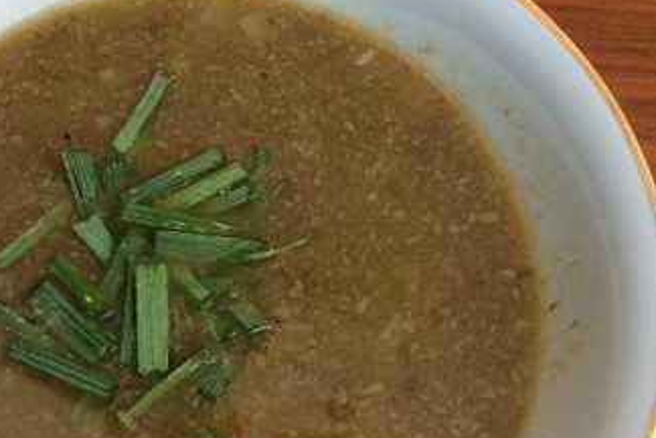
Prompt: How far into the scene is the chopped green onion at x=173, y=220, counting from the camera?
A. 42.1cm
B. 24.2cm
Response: B

